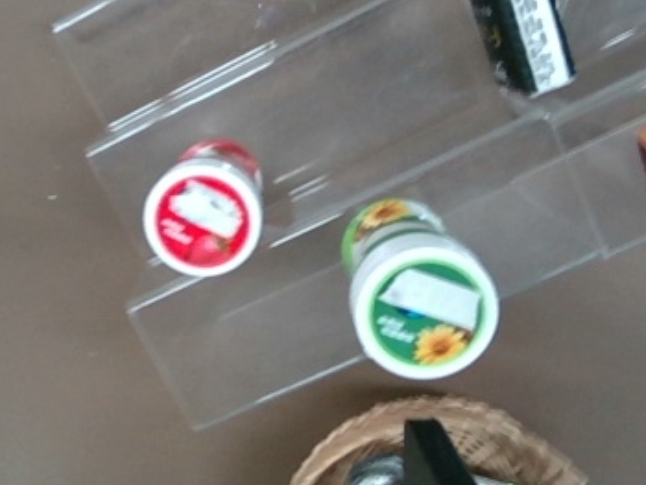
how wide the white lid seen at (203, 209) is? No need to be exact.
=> About 2 inches
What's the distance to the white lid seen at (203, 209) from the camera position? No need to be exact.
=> About 13 inches
